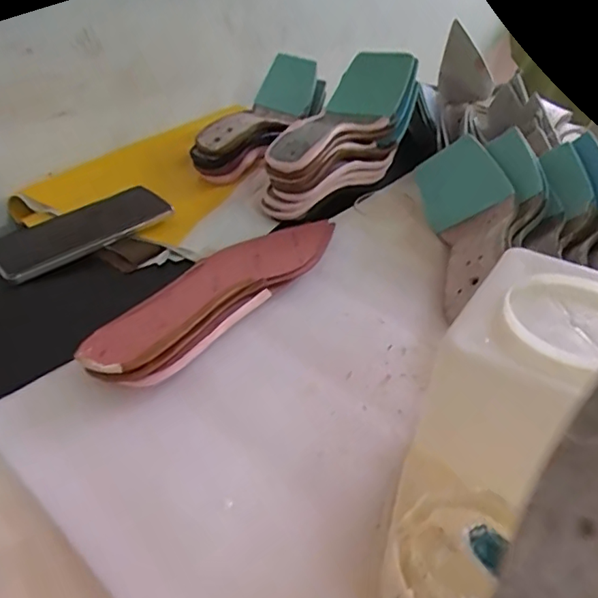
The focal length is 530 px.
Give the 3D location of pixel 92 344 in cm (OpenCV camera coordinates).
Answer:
(-13.8, 3.0, 35.7)

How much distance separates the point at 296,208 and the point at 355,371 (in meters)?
0.212

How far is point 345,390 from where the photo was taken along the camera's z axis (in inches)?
14.34

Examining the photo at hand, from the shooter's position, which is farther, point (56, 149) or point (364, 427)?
point (56, 149)

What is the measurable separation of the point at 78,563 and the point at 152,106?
0.596 m

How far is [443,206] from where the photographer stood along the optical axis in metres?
0.575

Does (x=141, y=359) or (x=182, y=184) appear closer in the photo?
(x=141, y=359)

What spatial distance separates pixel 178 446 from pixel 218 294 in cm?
12.7

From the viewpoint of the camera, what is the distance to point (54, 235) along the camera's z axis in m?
0.552

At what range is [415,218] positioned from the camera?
0.591 meters

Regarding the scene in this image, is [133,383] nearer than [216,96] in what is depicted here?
Yes

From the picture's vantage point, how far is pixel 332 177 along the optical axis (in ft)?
1.790

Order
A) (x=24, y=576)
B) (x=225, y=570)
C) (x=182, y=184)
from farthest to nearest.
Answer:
1. (x=182, y=184)
2. (x=225, y=570)
3. (x=24, y=576)

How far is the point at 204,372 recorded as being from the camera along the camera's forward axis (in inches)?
14.28

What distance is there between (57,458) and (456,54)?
592 millimetres

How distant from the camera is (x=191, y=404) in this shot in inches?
13.47

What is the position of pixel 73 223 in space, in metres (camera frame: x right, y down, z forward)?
(-0.233, -0.078, 0.549)

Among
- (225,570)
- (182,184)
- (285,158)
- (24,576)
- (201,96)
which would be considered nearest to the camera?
(24,576)

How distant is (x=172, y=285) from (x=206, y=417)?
0.129 metres

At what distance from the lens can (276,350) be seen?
1.263 ft

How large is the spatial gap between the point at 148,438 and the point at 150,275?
197 millimetres

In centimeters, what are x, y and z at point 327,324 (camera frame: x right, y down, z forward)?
(2.2, 2.0, 41.0)

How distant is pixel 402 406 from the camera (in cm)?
35.8
